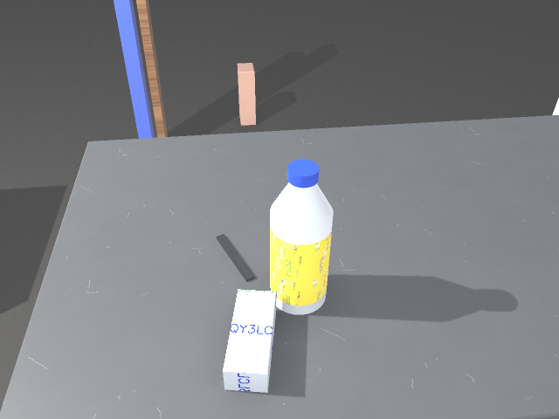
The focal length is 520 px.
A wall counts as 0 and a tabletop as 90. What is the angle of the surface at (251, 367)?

Around 90 degrees.

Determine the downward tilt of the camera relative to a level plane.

Around 38 degrees.

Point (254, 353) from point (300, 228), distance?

Around 13 centimetres.

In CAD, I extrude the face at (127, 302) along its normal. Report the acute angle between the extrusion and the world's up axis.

Around 0 degrees.

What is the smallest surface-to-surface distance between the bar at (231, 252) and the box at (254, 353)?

Around 4 centimetres.

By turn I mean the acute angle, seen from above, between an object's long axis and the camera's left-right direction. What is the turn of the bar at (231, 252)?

Around 61 degrees.

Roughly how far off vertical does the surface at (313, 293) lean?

Around 0 degrees.

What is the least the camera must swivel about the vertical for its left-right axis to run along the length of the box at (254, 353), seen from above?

Around 86 degrees.

